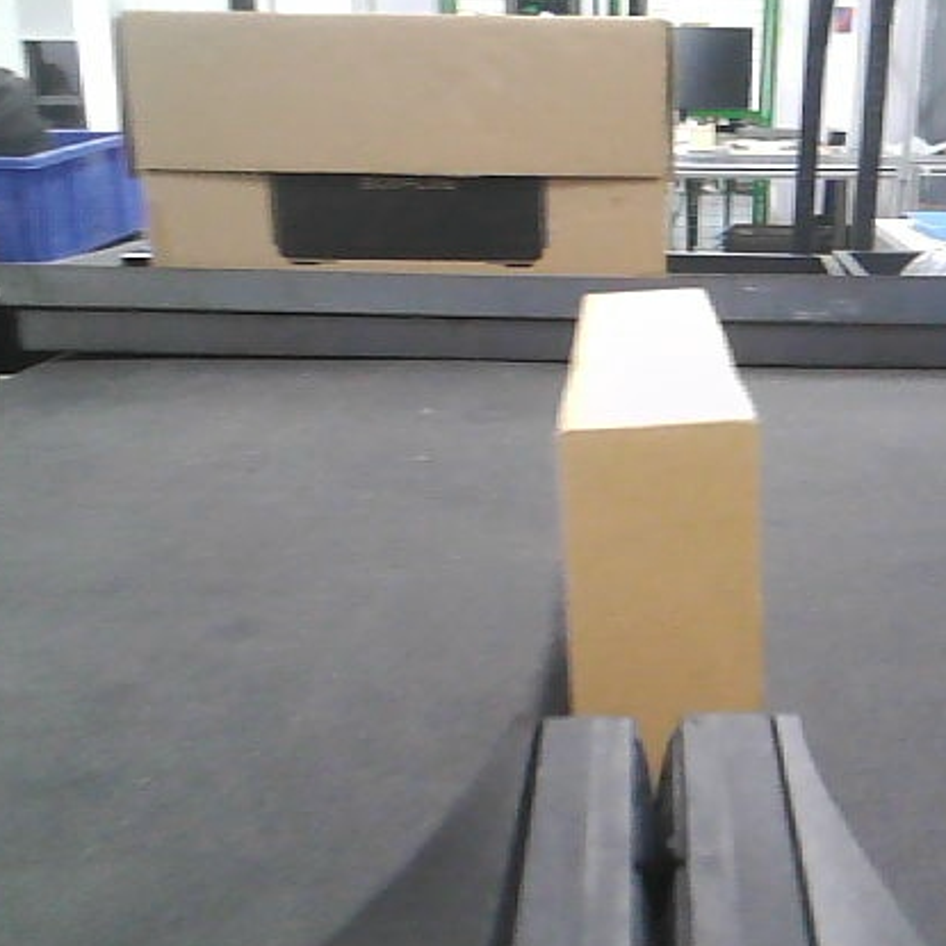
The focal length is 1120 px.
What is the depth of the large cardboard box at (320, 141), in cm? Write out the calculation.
True span: about 45.3 cm
Opposite edges: (128, 138), (671, 148)
Span in the image = sqrt((671 - 128)^2 + (148 - 138)^2) = 543 px
Depth = focal length * true span / span in the image = 1120 * 45.3 / 543 = 93.4 cm
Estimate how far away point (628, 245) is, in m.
0.979
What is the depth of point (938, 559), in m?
0.591
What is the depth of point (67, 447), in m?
0.770
